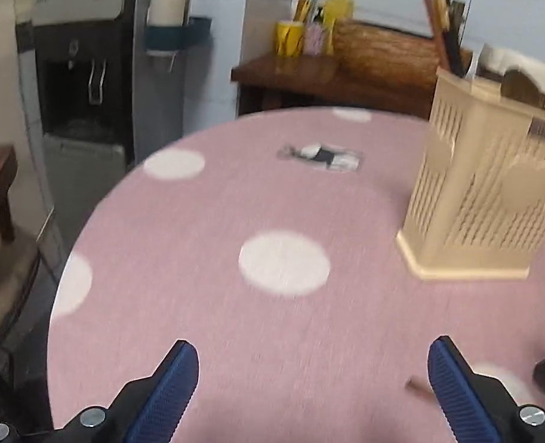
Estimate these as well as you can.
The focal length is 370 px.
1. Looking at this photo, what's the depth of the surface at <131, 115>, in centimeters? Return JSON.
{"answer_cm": 78.3}
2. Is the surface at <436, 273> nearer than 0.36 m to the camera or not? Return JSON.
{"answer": true}
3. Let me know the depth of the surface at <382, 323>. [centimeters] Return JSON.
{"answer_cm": 23.7}
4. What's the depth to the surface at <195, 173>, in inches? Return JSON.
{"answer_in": 15.3}
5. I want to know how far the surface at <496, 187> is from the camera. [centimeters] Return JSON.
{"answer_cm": 22.3}
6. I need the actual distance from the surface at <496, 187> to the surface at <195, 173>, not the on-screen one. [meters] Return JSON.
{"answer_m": 0.293}
